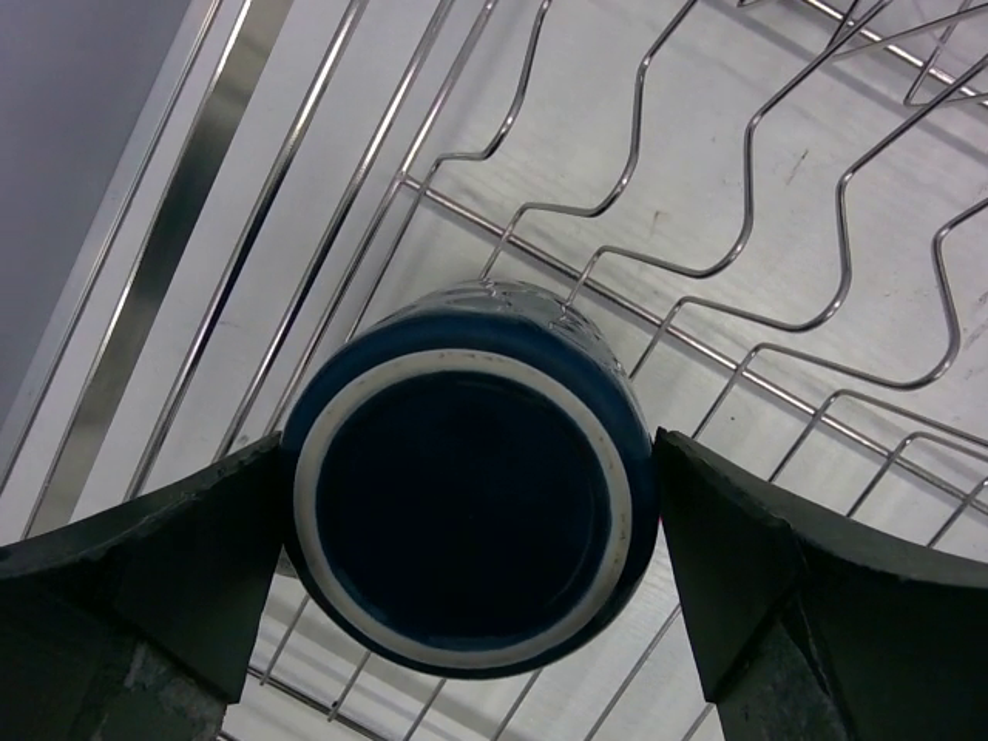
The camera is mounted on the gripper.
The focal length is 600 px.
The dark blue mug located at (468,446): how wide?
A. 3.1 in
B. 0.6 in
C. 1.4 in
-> A
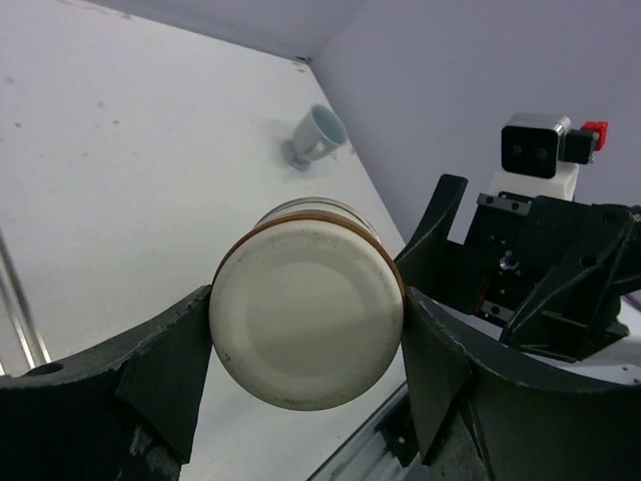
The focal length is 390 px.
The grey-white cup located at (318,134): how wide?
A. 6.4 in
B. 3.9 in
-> B
